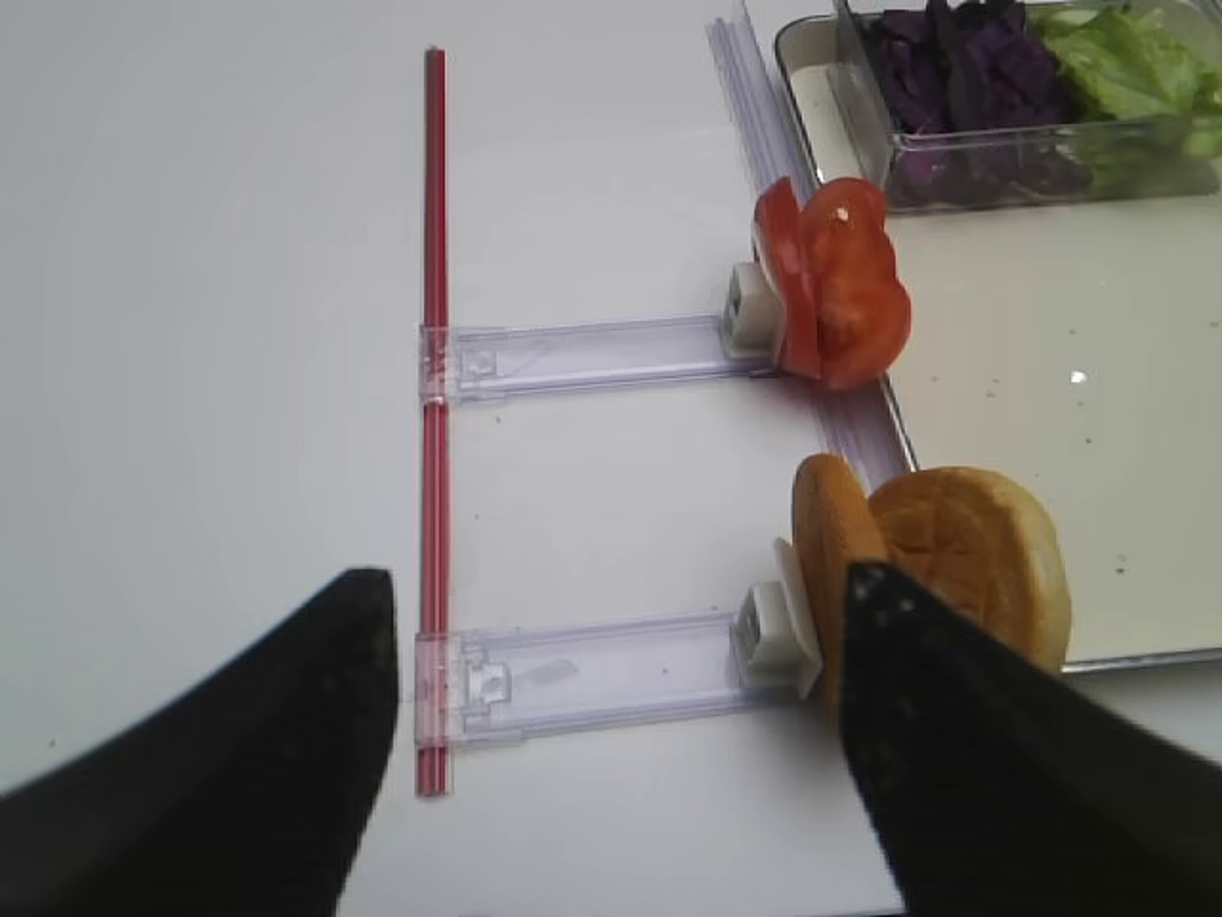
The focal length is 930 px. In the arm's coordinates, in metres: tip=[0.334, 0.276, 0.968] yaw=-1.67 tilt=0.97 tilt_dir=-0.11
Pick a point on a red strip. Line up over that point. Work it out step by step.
Red strip: pixel (434, 501)
Where the gripper would land: (596, 880)
Offset right in the image ≈ -0.066 m
Offset up in the image ≈ 0.135 m
Image right, in the arm's axes = (cos(yaw), sin(yaw)) = (cos(-1.67), sin(-1.67)) = (-0.099, -0.995)
Image up, in the arm's axes = (-sin(yaw), cos(yaw)) = (0.995, -0.099)
Move = offset right × image right + offset up × image up = -0.066 × (-0.099, -0.995) + 0.135 × (0.995, -0.099) = (0.141, 0.052) m
Target = tip + move = (0.334, 0.276) + (0.141, 0.052) = (0.475, 0.328) m
Length of the move = √(0.141² + 0.052²) = 0.150 m
Lined up already (within 0.02 m)? 0.150 ≥ 0.02, so no
